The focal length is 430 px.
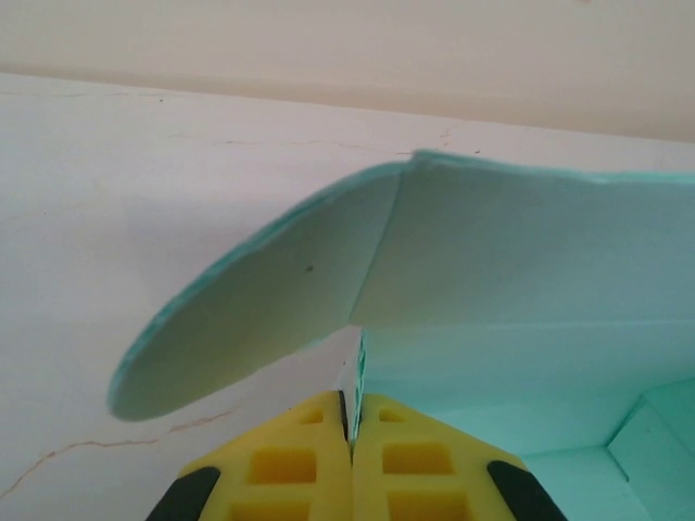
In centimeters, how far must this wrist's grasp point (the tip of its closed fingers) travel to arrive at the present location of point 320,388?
11.6

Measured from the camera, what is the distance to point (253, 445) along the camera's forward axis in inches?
2.74

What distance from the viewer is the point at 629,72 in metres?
0.41

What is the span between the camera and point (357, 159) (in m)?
0.34

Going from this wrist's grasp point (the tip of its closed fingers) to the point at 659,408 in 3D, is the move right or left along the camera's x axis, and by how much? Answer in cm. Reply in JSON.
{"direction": "right", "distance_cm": 12.2}

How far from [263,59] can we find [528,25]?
0.23 metres

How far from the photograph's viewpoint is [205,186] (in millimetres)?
284

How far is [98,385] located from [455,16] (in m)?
0.36

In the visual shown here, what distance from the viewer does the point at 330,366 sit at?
8.41 inches

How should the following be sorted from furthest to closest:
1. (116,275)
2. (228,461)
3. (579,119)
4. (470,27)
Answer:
(579,119), (470,27), (116,275), (228,461)

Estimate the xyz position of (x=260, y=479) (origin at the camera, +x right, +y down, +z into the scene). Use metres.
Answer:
(-0.013, 0.033, 0.064)

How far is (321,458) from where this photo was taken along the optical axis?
0.07 m

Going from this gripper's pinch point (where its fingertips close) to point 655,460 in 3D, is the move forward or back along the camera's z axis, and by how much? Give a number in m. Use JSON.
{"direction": "forward", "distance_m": 0.076}

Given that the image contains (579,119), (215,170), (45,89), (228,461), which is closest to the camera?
(228,461)

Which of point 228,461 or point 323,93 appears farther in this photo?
point 323,93

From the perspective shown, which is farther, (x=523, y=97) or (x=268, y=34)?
(x=523, y=97)

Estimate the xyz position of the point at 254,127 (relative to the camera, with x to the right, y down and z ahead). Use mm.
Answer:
(-74, -105, 338)

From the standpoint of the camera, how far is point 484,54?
0.38 m

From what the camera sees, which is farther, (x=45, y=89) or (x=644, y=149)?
(x=644, y=149)

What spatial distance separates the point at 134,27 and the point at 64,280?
0.716ft

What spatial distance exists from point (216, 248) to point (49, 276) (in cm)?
8.5

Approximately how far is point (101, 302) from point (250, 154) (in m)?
0.15

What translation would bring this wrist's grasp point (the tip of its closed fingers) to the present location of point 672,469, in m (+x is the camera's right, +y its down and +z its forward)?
(0.125, 0.047, 0.071)

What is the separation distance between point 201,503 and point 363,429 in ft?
0.10

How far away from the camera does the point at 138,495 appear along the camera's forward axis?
0.534 ft

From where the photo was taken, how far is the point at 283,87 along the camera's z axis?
37.4cm

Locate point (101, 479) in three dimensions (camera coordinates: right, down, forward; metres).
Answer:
(-0.096, 0.085, 0.164)
